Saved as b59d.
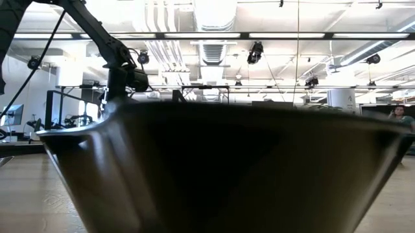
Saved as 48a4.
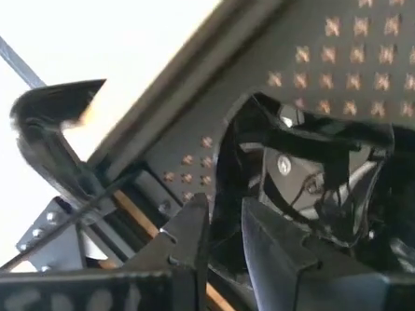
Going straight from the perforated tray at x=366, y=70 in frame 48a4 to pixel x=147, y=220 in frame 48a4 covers 13.7 centimetres.
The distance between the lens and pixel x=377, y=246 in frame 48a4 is 13.3 centimetres.
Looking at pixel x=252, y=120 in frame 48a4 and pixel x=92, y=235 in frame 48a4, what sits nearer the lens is pixel x=252, y=120 in frame 48a4.
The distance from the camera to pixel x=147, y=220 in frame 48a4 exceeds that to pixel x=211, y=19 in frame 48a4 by 5.3 centimetres.
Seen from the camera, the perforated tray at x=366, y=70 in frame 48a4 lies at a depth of 13.1 centimetres.
